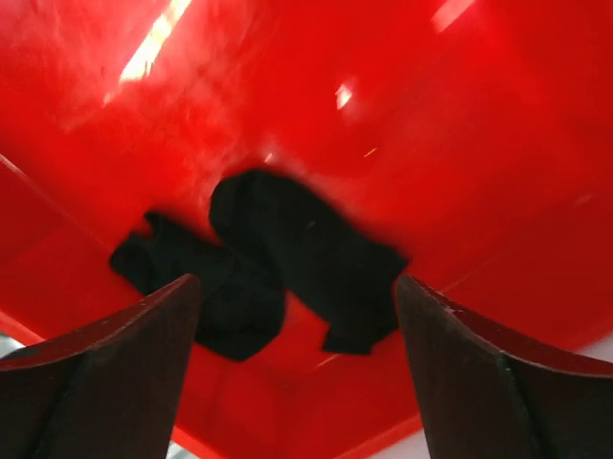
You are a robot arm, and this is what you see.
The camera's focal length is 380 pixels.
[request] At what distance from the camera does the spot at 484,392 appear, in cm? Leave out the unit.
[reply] 7.7
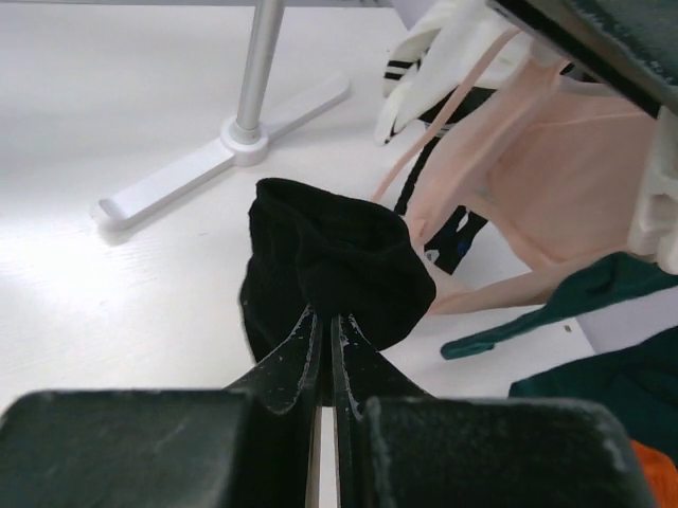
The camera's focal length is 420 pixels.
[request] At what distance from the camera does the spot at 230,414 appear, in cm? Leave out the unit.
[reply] 3.3
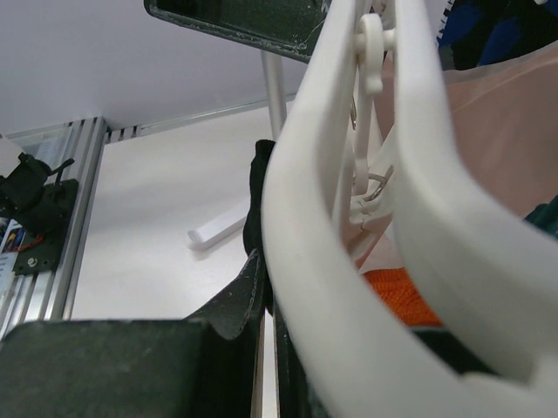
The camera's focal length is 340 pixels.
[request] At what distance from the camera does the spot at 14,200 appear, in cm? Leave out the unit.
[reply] 49.6
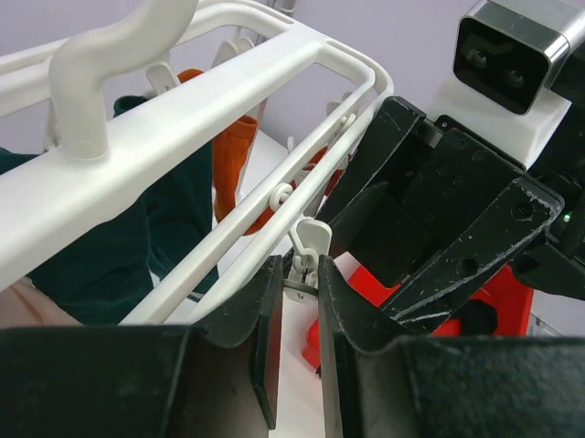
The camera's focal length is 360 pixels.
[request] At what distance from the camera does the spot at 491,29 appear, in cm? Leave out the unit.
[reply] 14.0
